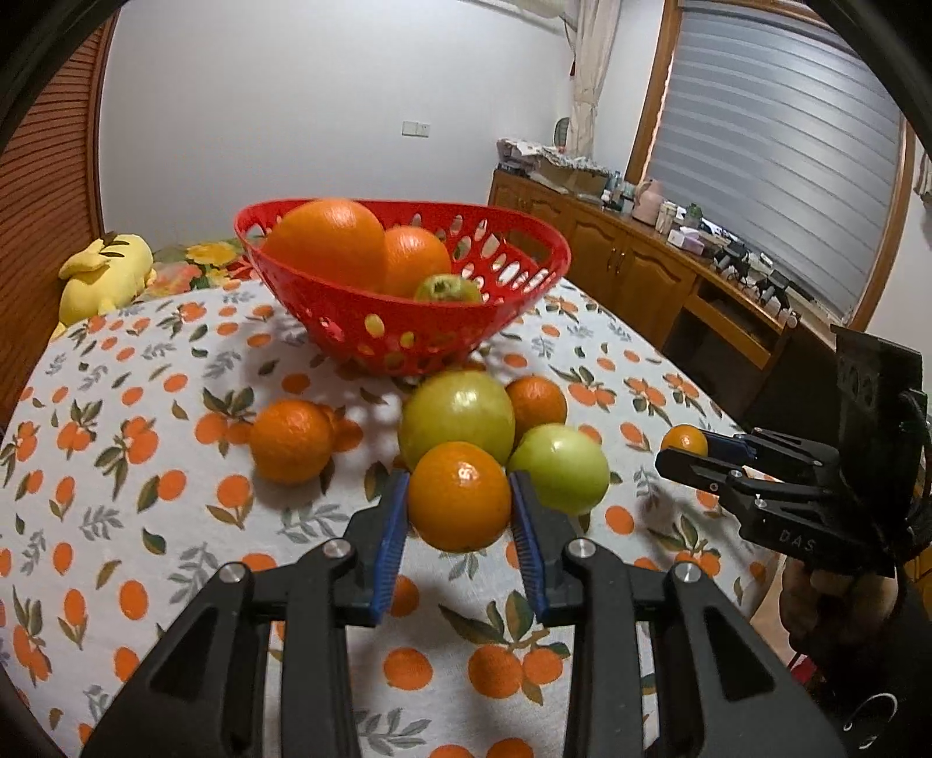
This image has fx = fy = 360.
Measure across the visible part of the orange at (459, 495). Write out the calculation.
True size ~ 3.6 cm
Edge pixels: (459, 441), (459, 553)
Size in pixels = 553 - 441 = 112 px
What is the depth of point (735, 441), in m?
0.177
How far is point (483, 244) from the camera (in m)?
0.330
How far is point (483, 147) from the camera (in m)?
1.957
